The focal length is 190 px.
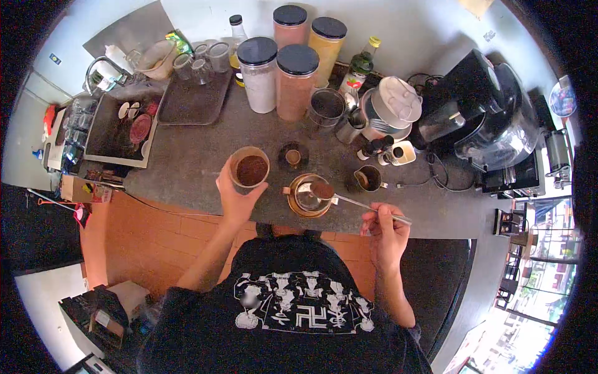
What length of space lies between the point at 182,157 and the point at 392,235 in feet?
2.016

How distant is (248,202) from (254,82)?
0.286m

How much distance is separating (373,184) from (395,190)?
3.91 inches

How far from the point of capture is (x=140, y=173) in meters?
0.525

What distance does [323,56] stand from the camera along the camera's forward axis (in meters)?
0.411

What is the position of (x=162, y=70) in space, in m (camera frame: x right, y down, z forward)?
(-0.525, -0.475, 0.514)

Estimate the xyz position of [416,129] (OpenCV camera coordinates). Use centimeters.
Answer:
(45.2, -22.4, 58.2)

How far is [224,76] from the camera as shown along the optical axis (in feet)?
1.788

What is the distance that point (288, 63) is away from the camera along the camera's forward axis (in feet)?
1.107

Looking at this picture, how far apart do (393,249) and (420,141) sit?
51.4 cm

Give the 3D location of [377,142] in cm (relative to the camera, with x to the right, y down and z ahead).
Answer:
(23.4, -13.3, 49.3)

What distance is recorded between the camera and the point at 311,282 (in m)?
0.298

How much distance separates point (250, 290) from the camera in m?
0.240

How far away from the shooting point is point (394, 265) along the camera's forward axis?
29.3cm

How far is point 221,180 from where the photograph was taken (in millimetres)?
416

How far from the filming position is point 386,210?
0.975 feet
